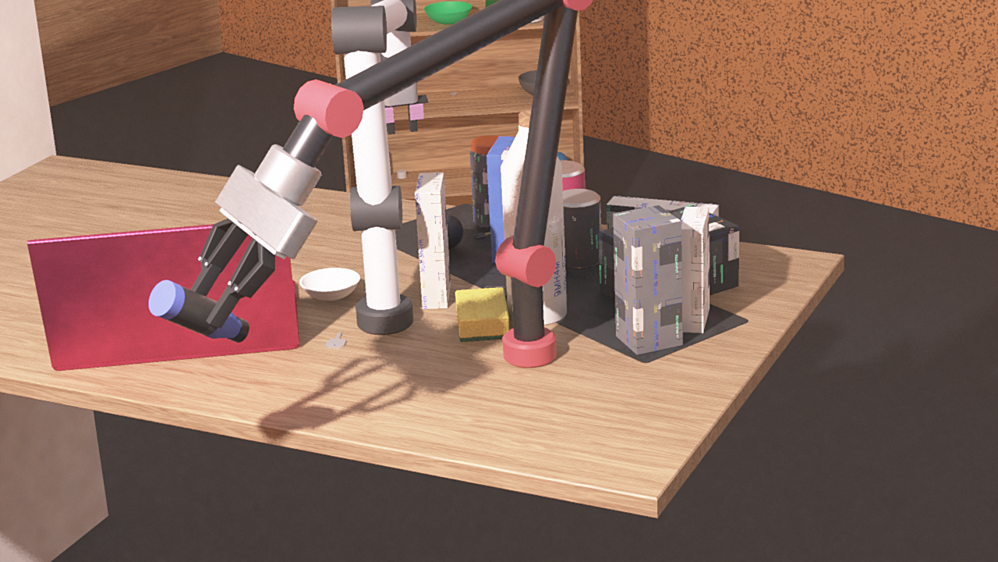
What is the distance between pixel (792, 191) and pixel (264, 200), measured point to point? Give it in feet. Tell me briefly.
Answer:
About 11.2 feet apart.
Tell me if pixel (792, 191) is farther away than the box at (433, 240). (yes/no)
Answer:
Yes.
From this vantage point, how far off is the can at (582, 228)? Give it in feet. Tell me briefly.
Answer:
Its depth is about 9.7 feet.
